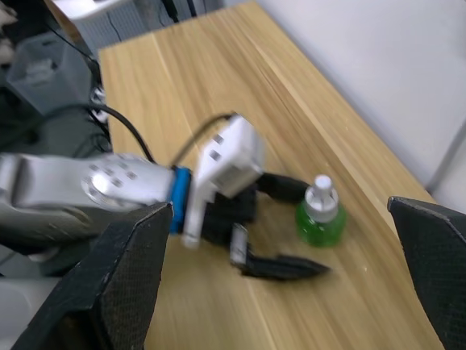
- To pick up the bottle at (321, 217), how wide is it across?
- 4.5 centimeters
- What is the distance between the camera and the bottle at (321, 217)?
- 28.5 centimeters
